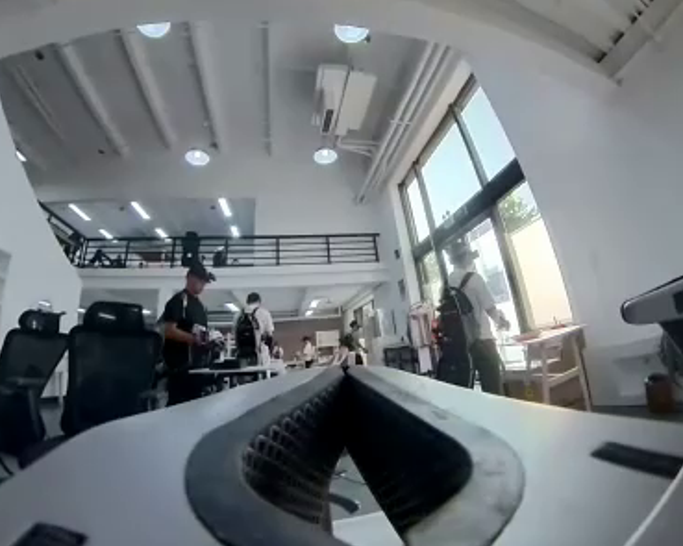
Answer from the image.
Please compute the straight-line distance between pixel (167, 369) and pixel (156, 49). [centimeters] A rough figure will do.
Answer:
612 centimeters
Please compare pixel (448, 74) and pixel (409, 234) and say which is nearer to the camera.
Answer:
pixel (448, 74)
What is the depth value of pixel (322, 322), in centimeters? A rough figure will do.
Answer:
819 centimeters
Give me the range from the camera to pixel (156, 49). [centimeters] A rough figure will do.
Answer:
398 centimeters
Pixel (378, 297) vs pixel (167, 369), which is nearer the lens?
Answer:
pixel (167, 369)
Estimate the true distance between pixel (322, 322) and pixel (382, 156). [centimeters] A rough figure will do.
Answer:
492 centimeters
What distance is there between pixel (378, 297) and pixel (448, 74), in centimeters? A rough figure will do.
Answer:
542 centimeters
